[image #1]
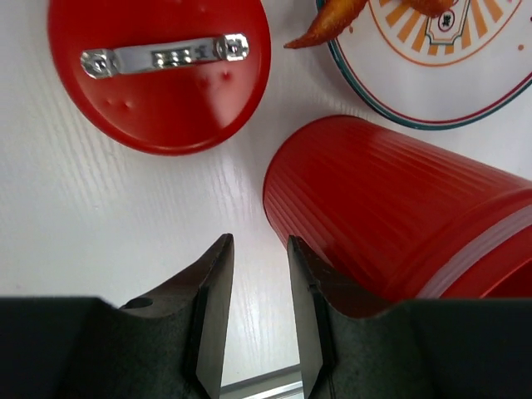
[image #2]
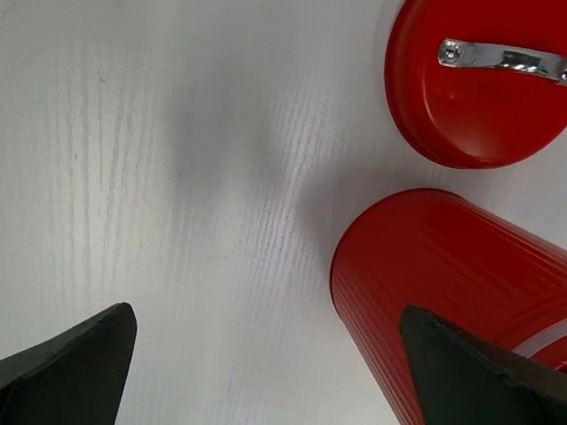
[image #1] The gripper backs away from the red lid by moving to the right.
